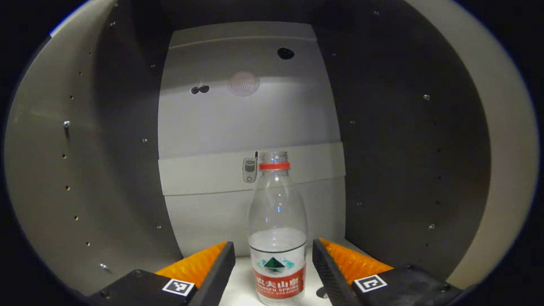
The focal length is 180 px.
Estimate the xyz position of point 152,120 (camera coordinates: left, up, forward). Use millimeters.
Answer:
(220, 69, 276)

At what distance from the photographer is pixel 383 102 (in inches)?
7.98

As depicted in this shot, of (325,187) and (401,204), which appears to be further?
(325,187)

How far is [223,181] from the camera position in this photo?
300 mm

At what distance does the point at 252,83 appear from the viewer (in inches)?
12.80

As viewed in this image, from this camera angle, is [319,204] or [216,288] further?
[319,204]

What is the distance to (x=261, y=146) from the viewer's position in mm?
316

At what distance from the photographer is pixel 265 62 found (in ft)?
1.093

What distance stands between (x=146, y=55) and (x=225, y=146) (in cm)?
25.7

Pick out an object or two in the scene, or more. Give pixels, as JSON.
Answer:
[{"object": "cabinet", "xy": [97, 176]}, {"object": "clear plastic bottle", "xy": [277, 245]}]

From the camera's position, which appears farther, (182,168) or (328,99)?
(328,99)

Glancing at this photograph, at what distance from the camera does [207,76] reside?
315mm

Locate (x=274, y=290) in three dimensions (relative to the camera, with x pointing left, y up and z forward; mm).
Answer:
(-3, -182, 150)

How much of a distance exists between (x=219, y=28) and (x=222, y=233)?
0.522 m

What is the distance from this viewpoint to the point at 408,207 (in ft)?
0.551

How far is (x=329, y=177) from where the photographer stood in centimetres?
32.8

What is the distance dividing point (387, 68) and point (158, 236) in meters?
0.447

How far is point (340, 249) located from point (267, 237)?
71 mm
